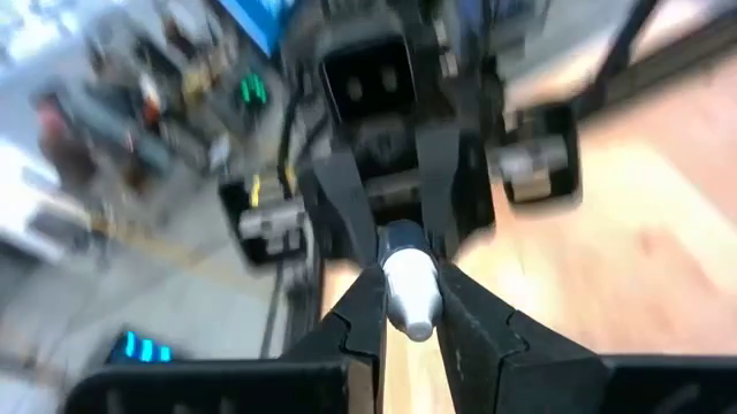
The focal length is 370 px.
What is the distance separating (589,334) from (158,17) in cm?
493.3

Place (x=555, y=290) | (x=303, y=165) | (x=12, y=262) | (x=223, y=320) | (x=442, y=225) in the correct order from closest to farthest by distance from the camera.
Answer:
(x=442, y=225)
(x=303, y=165)
(x=555, y=290)
(x=223, y=320)
(x=12, y=262)

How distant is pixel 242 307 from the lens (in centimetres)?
246.0

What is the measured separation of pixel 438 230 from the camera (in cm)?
13.7

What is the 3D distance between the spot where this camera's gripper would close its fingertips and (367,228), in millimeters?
34

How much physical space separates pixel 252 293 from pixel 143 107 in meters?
2.956

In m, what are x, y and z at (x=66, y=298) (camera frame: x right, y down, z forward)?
(-3.198, 0.915, 3.857)

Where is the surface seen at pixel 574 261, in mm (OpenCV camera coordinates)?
(237, 59, 434)

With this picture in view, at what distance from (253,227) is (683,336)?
38.4cm

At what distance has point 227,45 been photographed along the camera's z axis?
4290 millimetres

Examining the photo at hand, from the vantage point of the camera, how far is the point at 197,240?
12.054ft

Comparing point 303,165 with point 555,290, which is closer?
point 303,165

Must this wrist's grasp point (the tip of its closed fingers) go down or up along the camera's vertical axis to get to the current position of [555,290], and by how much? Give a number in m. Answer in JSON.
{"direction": "down", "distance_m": 0.072}

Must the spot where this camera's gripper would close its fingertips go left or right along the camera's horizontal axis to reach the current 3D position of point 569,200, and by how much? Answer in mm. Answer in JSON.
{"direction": "right", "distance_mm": 92}

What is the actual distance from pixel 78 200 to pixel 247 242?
16.669 ft

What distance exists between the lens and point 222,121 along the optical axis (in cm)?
439.3

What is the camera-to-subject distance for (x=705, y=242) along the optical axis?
36.8 cm

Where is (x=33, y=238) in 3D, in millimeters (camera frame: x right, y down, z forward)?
(-3697, 301, 4034)

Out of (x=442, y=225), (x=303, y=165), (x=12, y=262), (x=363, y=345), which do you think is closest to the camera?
(x=363, y=345)

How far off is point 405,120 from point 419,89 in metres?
0.019

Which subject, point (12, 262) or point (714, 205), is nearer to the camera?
point (714, 205)

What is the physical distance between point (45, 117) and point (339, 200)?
505.6 centimetres

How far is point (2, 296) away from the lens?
353.4cm

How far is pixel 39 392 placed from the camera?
9.161 feet

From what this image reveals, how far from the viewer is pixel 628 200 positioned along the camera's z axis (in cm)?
44.1

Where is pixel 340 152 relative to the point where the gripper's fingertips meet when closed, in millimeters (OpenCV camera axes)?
(-25, -47, 68)
